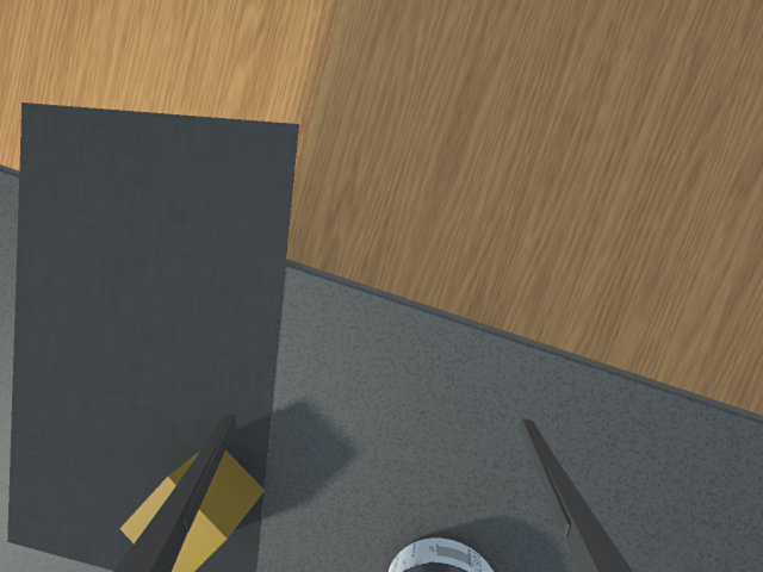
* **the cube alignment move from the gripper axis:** left: 11.5 centimetres; down: 14.9 centimetres
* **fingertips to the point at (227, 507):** left: 11.0 centimetres; down: 15.5 centimetres; forward: 8.5 centimetres
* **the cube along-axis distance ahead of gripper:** 7.4 centimetres
